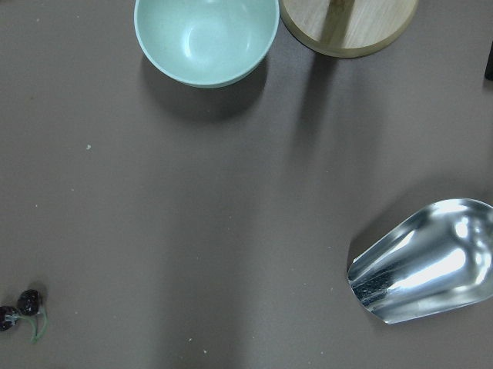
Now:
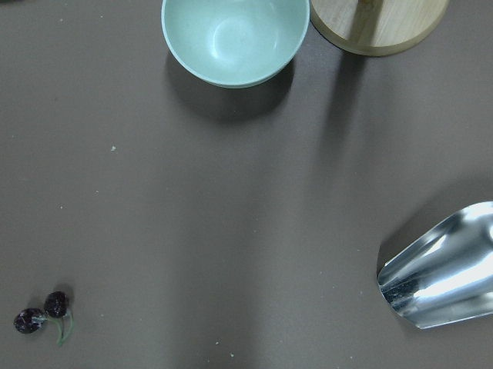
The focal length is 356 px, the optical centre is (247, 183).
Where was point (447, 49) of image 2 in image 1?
[416, 51]
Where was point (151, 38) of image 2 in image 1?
[126, 39]
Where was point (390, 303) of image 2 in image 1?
[359, 299]
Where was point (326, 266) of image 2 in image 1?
[298, 263]
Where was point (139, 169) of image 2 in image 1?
[114, 168]
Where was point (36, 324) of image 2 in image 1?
[9, 322]
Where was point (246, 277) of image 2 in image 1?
[220, 275]
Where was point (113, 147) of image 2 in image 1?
[88, 146]
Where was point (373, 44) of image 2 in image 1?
[344, 45]
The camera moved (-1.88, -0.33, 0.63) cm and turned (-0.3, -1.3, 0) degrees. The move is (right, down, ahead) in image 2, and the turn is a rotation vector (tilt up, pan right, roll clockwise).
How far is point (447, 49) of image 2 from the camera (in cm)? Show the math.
In image 1: (416, 51)
Lens distortion: small
Without the rotation = (416, 51) rotated by (0.3, 1.3, 0) degrees = (426, 47)
Disparity in x = 426 - 447 = -21 px
Pixels from centre = 426 - 247 = 179 px
Depth = (focal length * move right - pixels from centre * move ahead) / disparity = (356 * (-1.88) - 179 * 0.63) / (-21) = (-669.28 - 112.77) / (-21) = -782.05 / (-21) = 37.2 cm
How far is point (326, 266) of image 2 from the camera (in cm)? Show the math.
In image 1: (298, 263)
Lens distortion: small
Without the rotation = (298, 263) rotated by (0.3, 1.3, 0) degrees = (306, 261)
Disparity in x = 306 - 326 = -20 px
Pixels from centre = 306 - 247 = 59 px
Depth = (focal length * move right - pixels from centre * move ahead) / disparity = (356 * (-1.88) - 59 * 0.63) / (-20) = (-669.28 - 37.17) / (-20) = -706.45 / (-20) = 35.3 cm
